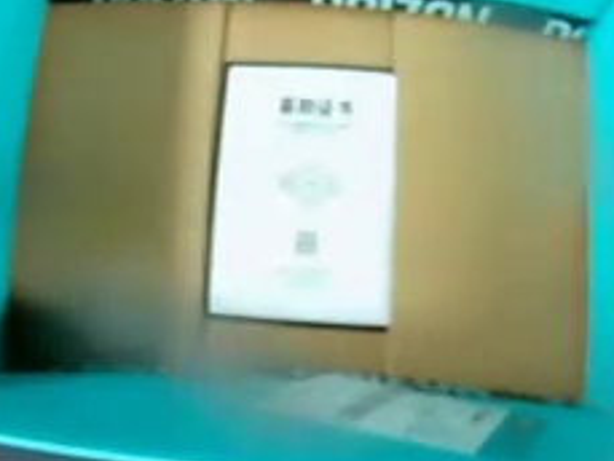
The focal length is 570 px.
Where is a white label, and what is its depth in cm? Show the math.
Position in the image: (304, 194)
Edge pixels: (213, 191), (395, 201)
Apparent size = √((395 − 213)² + (201 − 191)²) = 182 px
Real size ≈ 11.3 cm
Depth = focal length × real size ÷ apparent size = 570 × 11.3 ÷ 182 = 35.4 cm
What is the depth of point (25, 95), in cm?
33.0
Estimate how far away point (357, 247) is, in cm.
34.5
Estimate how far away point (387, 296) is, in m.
0.345
